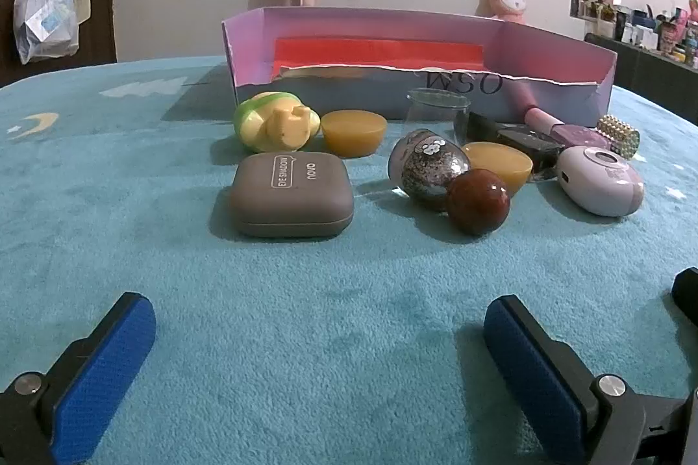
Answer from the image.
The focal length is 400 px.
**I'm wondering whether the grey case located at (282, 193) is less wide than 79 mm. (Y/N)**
Y

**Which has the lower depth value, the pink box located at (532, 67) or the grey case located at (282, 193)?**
the grey case

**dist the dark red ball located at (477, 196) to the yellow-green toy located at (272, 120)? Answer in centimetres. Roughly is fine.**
11 cm

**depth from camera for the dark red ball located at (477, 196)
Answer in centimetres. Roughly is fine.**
14 cm

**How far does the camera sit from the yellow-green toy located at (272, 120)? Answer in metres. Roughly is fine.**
0.20 m

